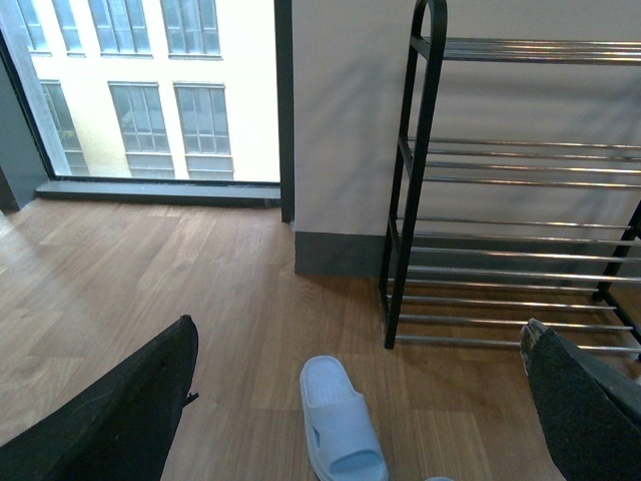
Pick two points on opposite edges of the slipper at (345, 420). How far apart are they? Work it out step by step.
Real span ≈ 9.3 cm
Edges: (307, 432), (368, 413)
Span in pixels = √((368 − 307)² + (432 − 413)²) = 64 px
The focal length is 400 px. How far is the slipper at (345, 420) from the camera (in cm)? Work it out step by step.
Depth = focal length × real span ÷ span in pixels = 400 × 9.3 ÷ 64 = 58.1 cm
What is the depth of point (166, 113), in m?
1.380
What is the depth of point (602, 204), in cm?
81.3
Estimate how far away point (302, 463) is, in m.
0.580
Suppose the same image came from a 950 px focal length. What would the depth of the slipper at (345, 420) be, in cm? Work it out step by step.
Depth = focal length × real span ÷ span in pixels = 950 × 9.3 ÷ 64 = 138.0 cm
